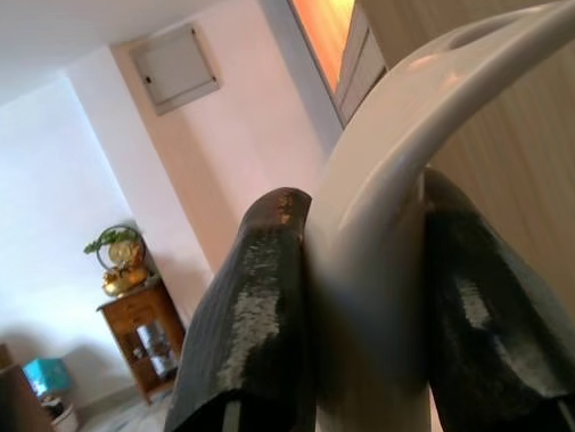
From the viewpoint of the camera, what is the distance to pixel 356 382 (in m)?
0.070

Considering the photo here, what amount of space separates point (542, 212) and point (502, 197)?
8.7cm

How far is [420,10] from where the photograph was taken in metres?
0.906

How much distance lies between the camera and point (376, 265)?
2.53 inches

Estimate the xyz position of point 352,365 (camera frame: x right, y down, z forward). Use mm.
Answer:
(10, 22, 70)

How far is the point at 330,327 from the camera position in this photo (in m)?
0.069

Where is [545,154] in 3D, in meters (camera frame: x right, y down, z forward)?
(0.520, -0.124, 0.899)

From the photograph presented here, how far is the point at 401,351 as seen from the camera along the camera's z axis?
6.9 cm

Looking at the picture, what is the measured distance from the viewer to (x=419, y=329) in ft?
0.226

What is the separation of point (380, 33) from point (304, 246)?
0.944m

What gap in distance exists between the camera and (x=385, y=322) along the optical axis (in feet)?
0.222

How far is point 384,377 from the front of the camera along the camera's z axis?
0.070 meters

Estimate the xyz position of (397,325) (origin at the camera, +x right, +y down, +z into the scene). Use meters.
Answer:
(0.016, 0.016, 0.068)

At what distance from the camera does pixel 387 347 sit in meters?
0.069
